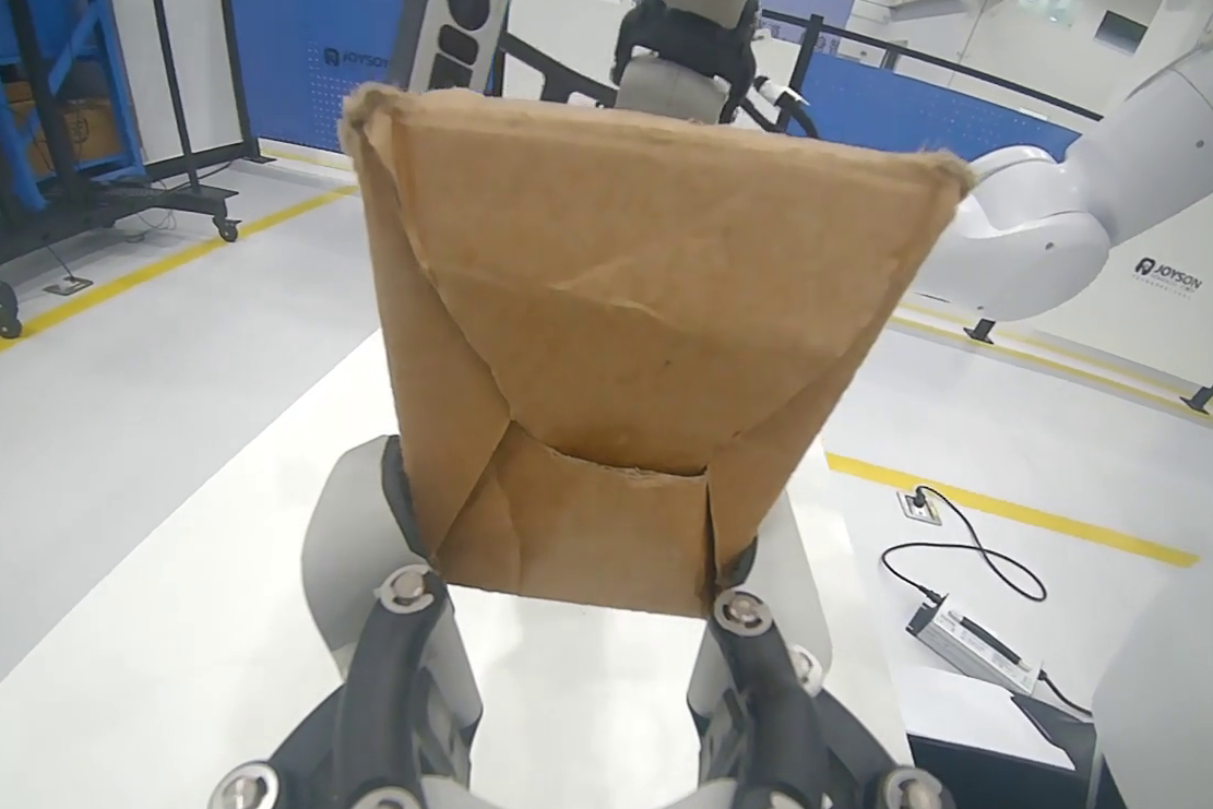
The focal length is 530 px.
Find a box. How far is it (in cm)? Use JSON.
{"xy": [626, 316], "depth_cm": 7.5}
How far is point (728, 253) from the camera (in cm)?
6.9
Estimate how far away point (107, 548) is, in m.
1.01
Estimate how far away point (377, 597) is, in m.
0.08
